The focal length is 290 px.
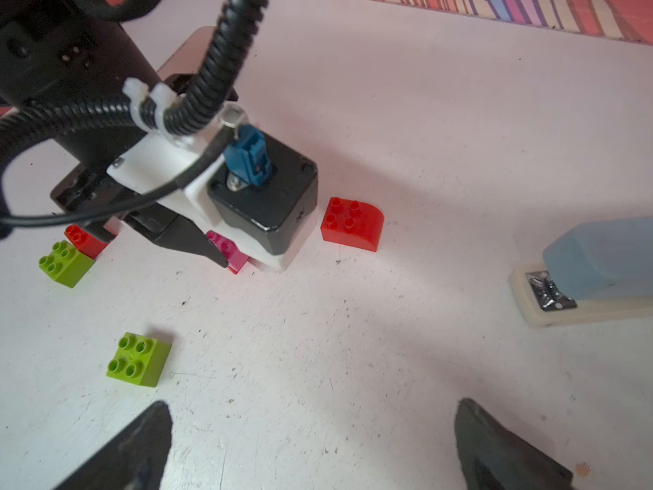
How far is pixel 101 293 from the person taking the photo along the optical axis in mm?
274

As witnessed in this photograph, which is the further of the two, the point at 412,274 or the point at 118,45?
the point at 412,274

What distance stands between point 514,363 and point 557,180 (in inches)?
6.16

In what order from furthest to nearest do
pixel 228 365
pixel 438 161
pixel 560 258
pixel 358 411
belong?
pixel 438 161
pixel 228 365
pixel 358 411
pixel 560 258

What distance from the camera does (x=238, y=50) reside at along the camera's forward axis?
0.076 m

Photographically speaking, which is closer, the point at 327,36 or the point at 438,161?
the point at 438,161

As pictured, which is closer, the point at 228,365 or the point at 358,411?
the point at 358,411

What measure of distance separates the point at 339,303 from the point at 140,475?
0.562 ft

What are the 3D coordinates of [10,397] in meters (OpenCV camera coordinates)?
(-0.272, 0.123, 0.239)

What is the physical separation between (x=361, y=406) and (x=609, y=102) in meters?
0.348

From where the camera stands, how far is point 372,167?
0.297 m

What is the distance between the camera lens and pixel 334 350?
0.725 feet

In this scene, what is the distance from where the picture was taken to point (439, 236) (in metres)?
0.252

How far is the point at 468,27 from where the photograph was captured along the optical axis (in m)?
0.378

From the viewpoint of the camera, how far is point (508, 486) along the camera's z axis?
2.79 inches

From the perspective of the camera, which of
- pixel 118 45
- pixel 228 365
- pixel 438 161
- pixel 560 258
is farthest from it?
pixel 438 161

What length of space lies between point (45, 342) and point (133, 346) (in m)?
0.108

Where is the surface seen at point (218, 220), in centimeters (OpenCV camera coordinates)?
(-4.7, -1.0, 12.6)

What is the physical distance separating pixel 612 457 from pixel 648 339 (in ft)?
0.248

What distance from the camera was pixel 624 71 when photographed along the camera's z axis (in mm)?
306

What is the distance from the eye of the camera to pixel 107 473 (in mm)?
65

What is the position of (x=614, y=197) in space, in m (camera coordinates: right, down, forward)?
(0.232, -0.036, 0.246)

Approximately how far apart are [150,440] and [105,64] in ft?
0.478
